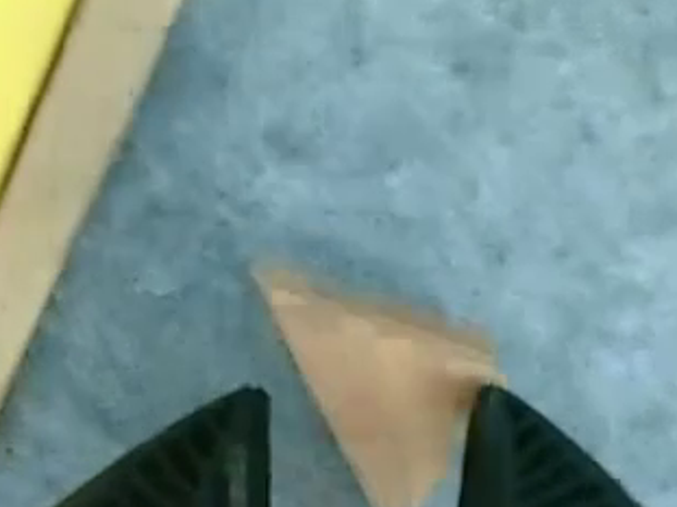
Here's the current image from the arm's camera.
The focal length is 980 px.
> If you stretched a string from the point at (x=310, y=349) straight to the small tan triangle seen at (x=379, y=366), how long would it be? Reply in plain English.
It's about 0.9 cm.
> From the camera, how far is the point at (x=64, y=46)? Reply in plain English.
Depth: 10.7 cm.
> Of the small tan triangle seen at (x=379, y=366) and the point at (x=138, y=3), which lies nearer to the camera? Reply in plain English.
The point at (x=138, y=3).
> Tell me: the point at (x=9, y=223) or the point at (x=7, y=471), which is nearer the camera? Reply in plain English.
It looks like the point at (x=9, y=223) is nearer.
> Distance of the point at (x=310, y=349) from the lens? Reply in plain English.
It's 12.8 cm away.
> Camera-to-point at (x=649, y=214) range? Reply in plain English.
Looks like 12.3 cm.
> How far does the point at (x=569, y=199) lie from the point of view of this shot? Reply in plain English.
Depth: 12.2 cm.
